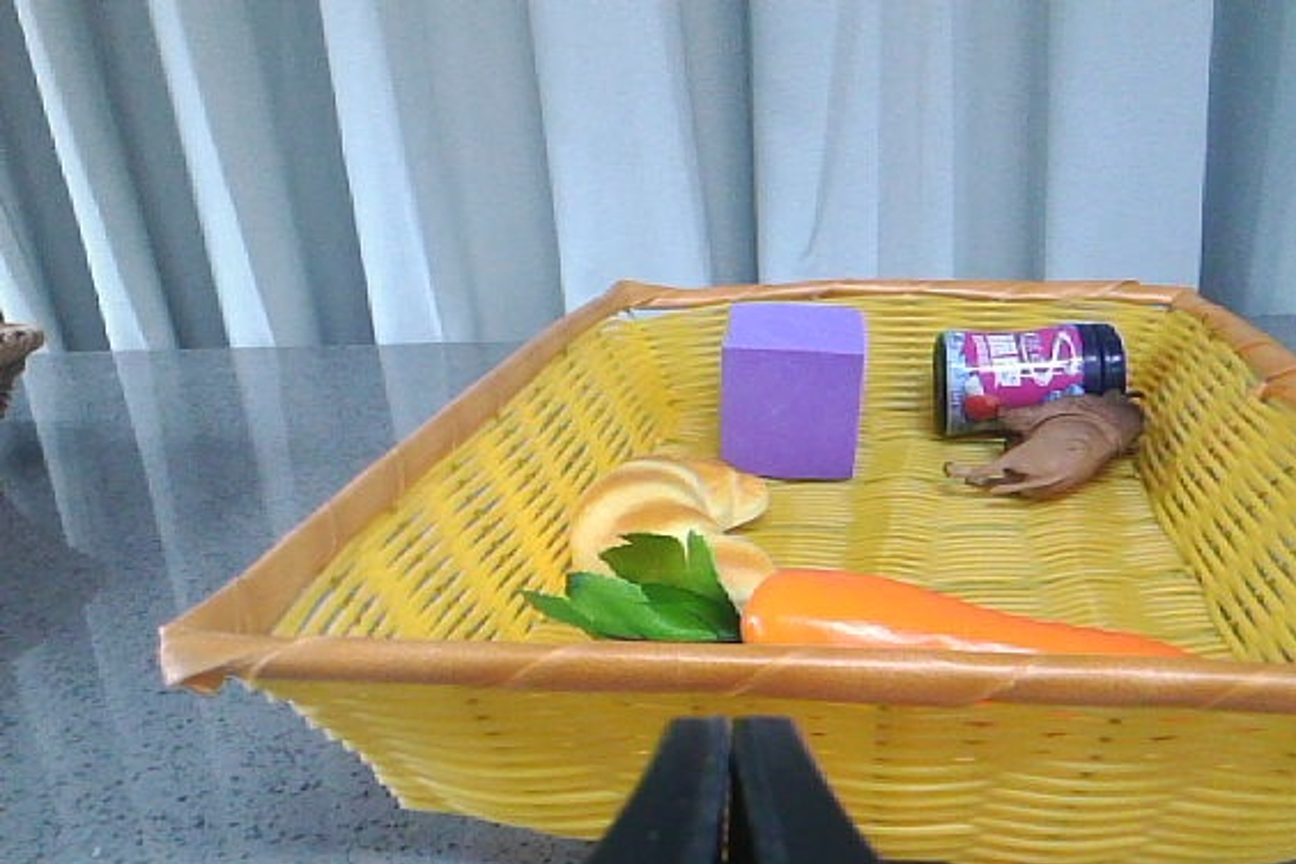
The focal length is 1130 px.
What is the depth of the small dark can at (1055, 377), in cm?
48.0
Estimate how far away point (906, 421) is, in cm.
53.6
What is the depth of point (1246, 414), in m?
0.406
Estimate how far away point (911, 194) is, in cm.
70.6
